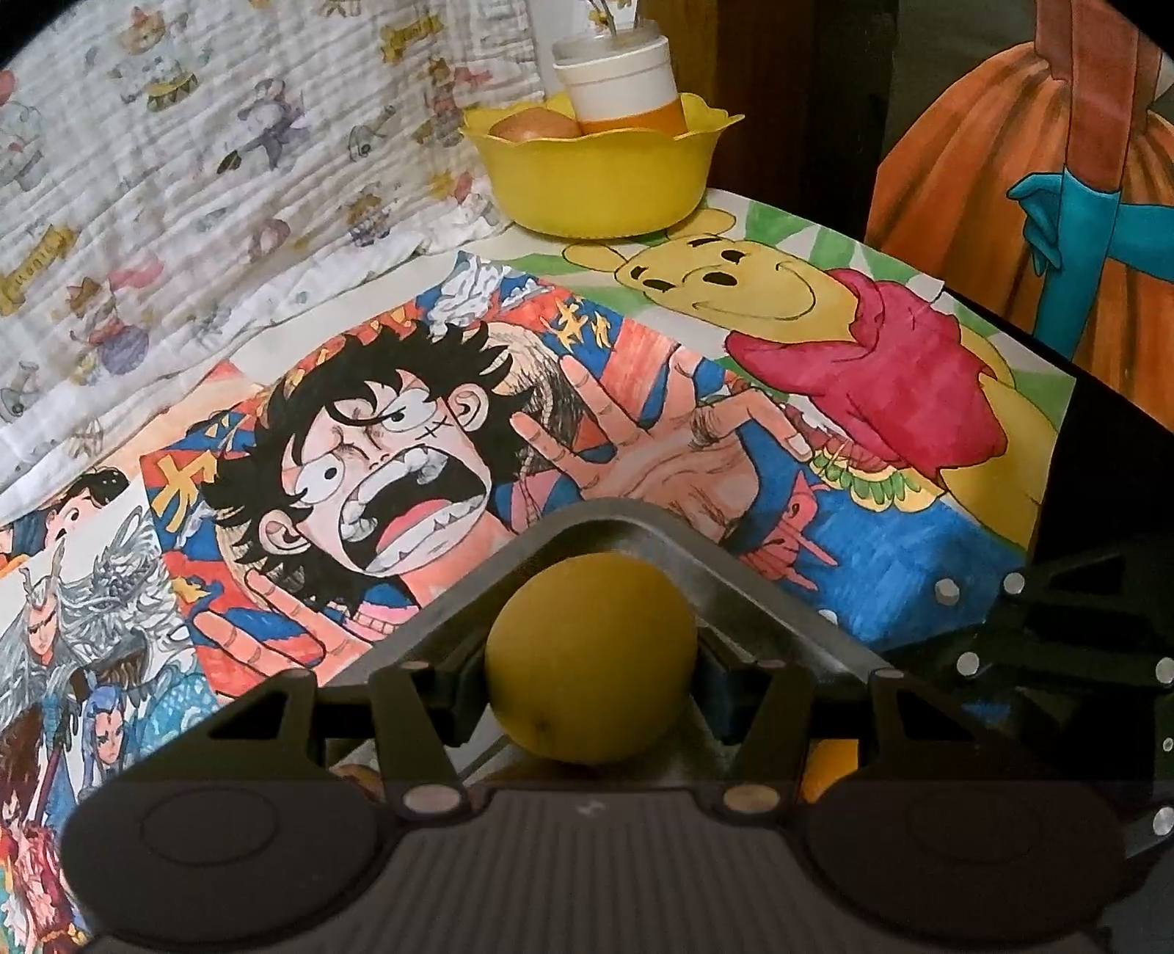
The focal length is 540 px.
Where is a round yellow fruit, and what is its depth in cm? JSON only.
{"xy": [591, 655], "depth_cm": 11.5}
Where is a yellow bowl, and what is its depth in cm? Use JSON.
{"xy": [594, 176], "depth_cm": 31.5}
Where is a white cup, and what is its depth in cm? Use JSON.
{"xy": [621, 78], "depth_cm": 27.5}
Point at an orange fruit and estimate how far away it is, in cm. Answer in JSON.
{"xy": [534, 125], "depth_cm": 31.2}
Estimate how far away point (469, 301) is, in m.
0.325
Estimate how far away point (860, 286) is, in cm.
32.8
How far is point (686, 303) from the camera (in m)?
0.304
